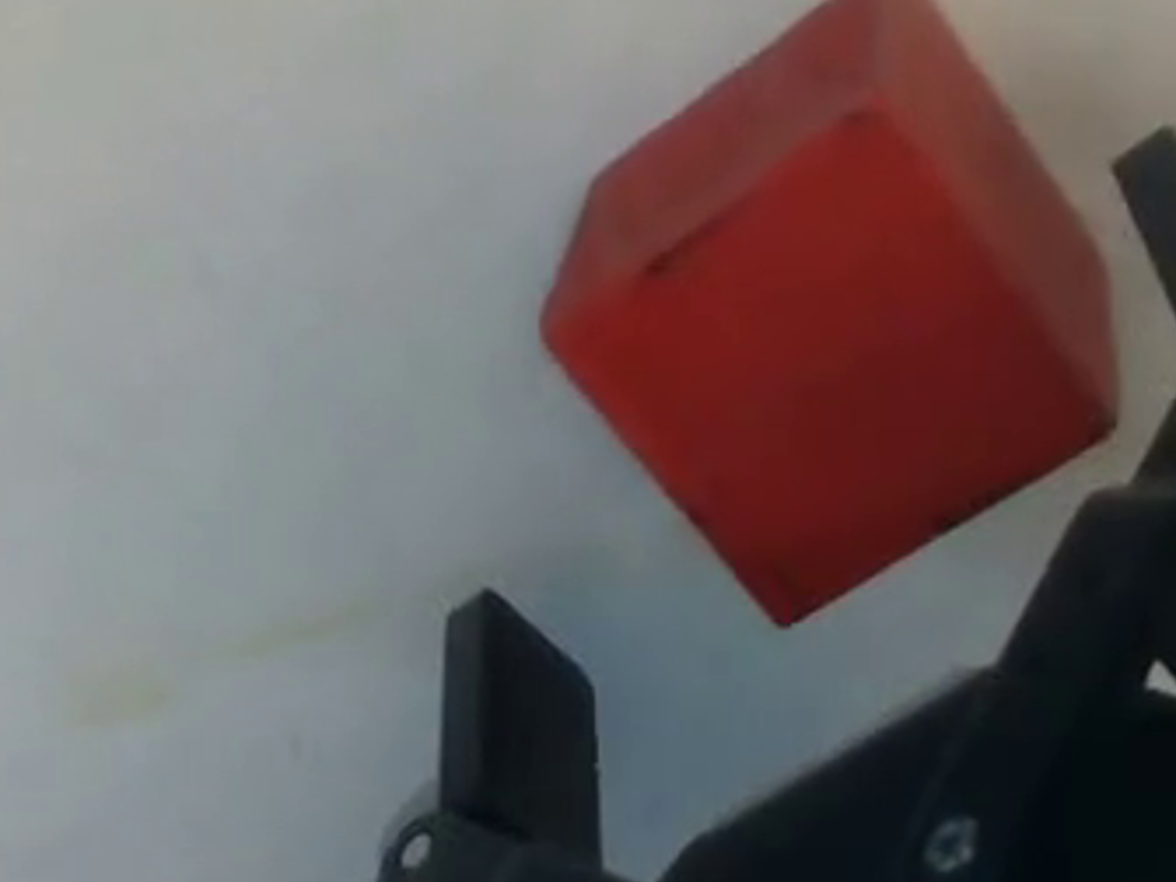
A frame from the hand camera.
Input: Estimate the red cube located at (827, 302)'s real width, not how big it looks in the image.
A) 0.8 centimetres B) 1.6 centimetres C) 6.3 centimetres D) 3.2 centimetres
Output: C) 6.3 centimetres
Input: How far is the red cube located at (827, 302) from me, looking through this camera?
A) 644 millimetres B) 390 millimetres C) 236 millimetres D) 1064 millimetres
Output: C) 236 millimetres
